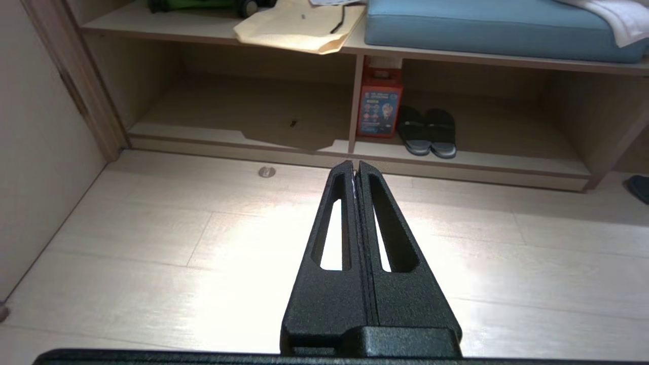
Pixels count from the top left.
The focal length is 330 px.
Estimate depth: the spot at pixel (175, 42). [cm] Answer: 138 cm
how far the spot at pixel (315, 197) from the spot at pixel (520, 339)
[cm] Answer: 65 cm
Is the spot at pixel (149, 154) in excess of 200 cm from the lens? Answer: No
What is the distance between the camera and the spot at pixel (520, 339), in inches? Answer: 29 in
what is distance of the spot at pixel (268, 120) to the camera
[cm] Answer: 124 cm
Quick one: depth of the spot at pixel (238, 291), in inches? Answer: 32 in
